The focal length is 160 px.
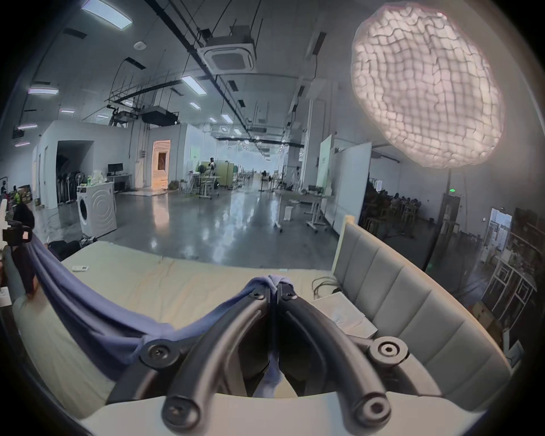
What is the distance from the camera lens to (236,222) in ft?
11.006

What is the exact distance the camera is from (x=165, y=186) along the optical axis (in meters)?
6.170

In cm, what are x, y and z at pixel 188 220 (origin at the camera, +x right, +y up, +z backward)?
(-178.9, -4.7, -314.5)

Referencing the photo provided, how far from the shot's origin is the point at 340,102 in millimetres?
4979

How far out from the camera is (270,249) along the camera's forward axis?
233.5 centimetres

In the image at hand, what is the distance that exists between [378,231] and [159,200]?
641.0cm

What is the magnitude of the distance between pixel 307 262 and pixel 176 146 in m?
6.946

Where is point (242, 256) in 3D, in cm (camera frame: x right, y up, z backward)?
(-38.5, -50.1, -205.8)

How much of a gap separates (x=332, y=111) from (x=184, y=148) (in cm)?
614.6

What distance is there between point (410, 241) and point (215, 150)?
8.025 meters

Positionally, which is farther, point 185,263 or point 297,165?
point 297,165

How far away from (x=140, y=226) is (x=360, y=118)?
807.5 centimetres

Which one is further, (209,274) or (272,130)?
(272,130)

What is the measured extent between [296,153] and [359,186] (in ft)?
16.005

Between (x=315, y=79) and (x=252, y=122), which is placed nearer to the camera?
(x=315, y=79)

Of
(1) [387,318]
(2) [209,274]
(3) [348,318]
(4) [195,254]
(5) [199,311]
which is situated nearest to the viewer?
(1) [387,318]

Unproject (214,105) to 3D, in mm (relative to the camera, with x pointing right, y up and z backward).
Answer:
(-2526, 4965, -5696)

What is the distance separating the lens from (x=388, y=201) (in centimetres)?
342.8

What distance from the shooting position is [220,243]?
2.362 meters

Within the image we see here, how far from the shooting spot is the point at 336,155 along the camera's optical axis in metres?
3.605

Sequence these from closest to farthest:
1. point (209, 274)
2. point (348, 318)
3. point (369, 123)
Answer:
point (348, 318), point (209, 274), point (369, 123)

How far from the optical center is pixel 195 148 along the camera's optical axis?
6.321 m

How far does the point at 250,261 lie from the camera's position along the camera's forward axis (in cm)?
196.7
